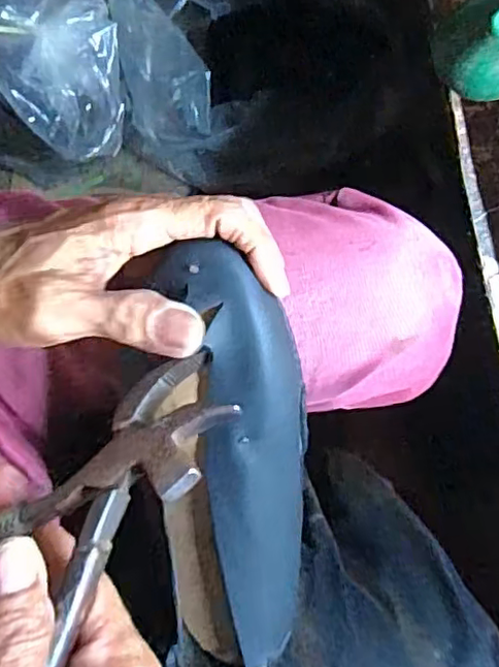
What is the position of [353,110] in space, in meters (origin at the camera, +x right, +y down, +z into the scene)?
(0.157, -0.337, 0.854)

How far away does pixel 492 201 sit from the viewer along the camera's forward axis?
41.8 centimetres

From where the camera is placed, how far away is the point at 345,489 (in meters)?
0.59

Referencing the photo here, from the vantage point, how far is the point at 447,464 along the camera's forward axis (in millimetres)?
879

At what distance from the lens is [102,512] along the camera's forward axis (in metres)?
0.30

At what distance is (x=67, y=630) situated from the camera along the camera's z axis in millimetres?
285

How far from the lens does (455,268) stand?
0.40 m

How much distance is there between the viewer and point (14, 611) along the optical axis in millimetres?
270

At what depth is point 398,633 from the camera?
44.1 centimetres

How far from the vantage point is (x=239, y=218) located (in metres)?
0.30
